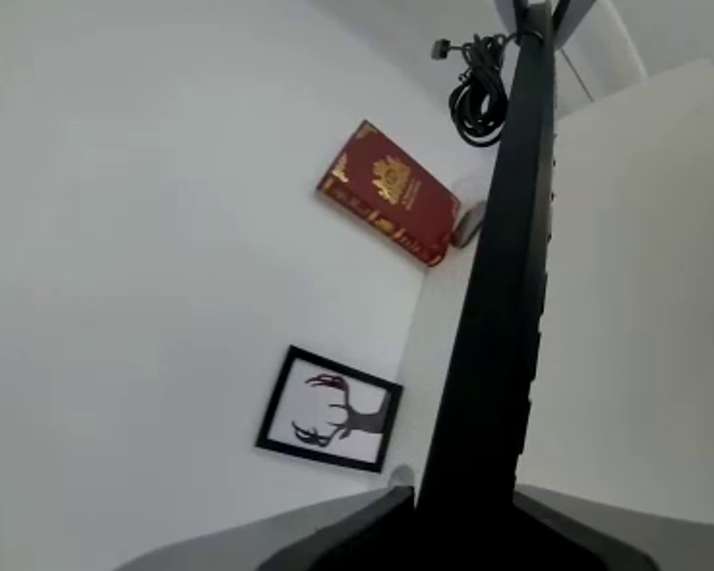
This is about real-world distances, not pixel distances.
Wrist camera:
line length the point at [233, 471] to the point at [405, 285] = 42.8 cm
estimated depth of the point at [186, 227] = 41.8 cm
distance from camera to the point at [233, 471] = 35.4 cm
